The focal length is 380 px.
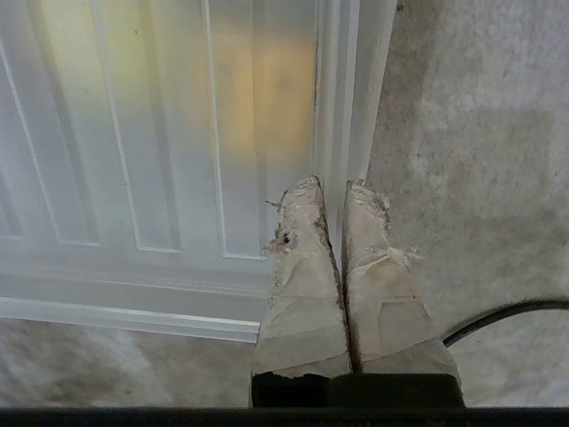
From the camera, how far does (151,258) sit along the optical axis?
249 millimetres

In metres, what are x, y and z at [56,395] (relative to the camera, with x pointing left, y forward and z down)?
(0.225, 0.379, 0.179)

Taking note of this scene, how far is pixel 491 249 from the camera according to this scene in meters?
0.227

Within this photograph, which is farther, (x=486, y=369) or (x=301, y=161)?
(x=486, y=369)

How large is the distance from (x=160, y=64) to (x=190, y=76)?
0.051 feet

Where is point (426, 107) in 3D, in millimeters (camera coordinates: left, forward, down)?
(-73, 192, -54)

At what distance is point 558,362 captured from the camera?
0.871ft

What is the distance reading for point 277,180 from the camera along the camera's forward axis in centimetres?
21.1

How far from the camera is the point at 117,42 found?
18.4cm

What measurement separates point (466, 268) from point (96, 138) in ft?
0.764

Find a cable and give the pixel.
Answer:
[558,308]

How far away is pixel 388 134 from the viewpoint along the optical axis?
0.201 metres

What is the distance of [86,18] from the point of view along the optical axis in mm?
181

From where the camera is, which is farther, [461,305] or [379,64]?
[461,305]

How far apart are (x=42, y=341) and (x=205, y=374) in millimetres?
146

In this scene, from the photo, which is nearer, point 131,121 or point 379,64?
point 379,64

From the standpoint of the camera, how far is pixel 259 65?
181mm

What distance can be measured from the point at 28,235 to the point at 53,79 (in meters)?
0.109
